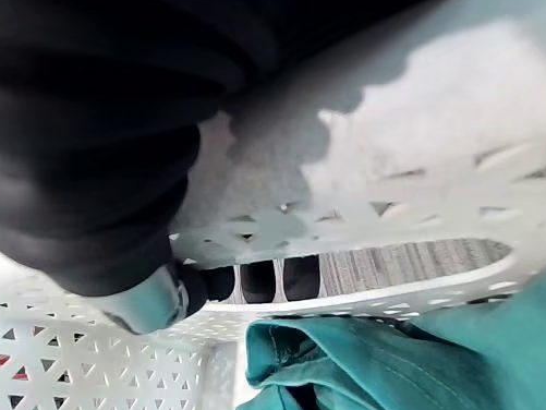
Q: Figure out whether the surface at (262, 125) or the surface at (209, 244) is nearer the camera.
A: the surface at (262, 125)
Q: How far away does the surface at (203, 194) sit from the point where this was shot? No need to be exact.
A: 8 centimeters
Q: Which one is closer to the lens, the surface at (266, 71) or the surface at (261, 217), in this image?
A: the surface at (266, 71)
